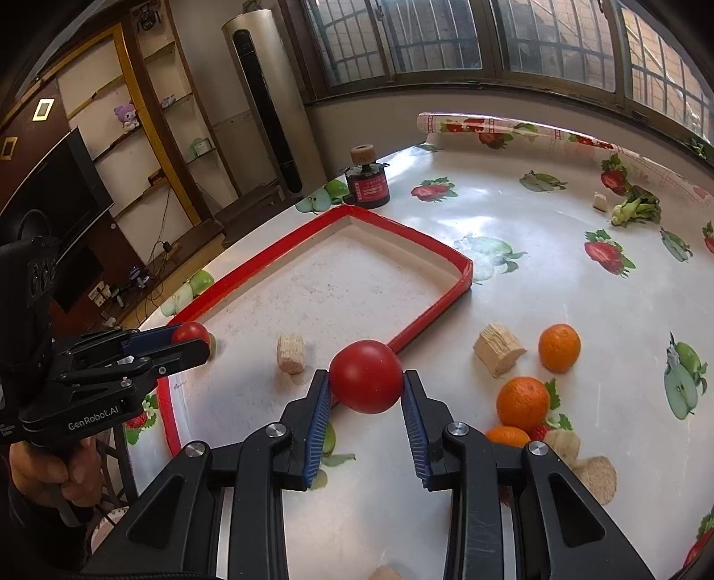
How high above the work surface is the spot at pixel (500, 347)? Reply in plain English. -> Its height is 24mm.
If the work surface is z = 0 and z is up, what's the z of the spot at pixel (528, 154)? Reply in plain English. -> Its height is 16mm.
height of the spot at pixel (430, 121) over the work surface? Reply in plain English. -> Its height is 78mm.
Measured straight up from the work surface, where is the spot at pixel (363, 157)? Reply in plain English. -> Its height is 78mm.
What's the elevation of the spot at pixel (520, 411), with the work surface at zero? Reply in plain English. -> It's 26mm up.
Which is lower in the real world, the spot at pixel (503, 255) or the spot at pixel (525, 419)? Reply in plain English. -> It's the spot at pixel (503, 255).
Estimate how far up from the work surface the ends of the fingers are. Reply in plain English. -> The drop is 69mm.
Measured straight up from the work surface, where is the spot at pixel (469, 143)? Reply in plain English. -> It's 20mm up.
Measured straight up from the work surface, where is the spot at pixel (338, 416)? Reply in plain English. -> Its height is 0mm.
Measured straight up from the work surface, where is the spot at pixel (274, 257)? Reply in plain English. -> It's 17mm up.
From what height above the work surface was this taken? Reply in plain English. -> The camera is at 186mm.
